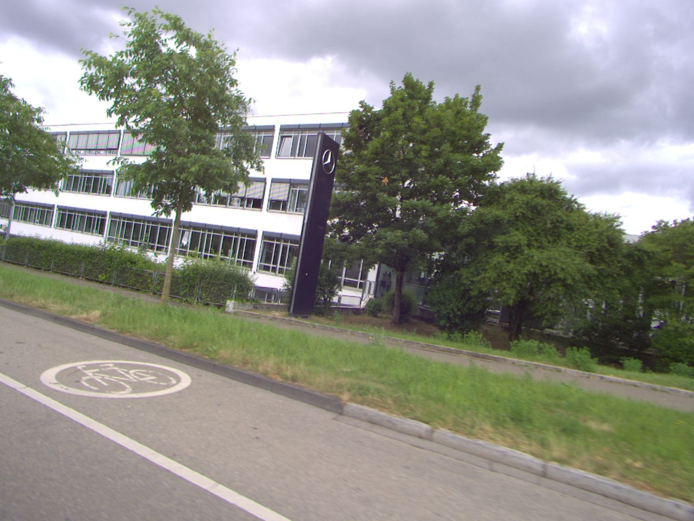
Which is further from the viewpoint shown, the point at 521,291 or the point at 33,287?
the point at 521,291

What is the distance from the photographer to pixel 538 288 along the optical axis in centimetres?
1353

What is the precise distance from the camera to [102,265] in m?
18.6

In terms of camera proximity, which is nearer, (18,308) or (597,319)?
(18,308)

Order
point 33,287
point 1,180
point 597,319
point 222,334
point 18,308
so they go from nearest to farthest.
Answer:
point 222,334, point 18,308, point 33,287, point 1,180, point 597,319

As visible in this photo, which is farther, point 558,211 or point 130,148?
point 130,148

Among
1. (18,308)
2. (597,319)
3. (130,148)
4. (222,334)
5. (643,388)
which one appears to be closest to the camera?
(222,334)

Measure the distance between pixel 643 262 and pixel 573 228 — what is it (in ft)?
8.80

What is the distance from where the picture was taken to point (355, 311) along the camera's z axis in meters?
23.4

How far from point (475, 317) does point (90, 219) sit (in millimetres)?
40891

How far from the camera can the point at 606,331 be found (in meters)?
17.6

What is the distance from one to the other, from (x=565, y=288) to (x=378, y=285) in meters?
13.5

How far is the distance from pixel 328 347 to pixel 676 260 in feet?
44.5

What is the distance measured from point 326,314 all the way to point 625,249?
1081 centimetres

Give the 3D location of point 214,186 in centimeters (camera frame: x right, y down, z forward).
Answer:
(-269, -143, 858)

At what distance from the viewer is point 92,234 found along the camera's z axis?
3957cm

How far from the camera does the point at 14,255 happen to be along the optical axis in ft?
72.9

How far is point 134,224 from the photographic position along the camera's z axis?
36887 mm

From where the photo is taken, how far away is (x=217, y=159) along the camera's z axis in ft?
27.4

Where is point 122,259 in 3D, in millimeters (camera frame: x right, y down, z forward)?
(-9654, -20, 17997)

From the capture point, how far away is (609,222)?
15.1m

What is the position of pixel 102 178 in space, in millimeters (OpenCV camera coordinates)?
(-23032, -7402, 39515)

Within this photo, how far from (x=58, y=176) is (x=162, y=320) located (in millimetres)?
9697
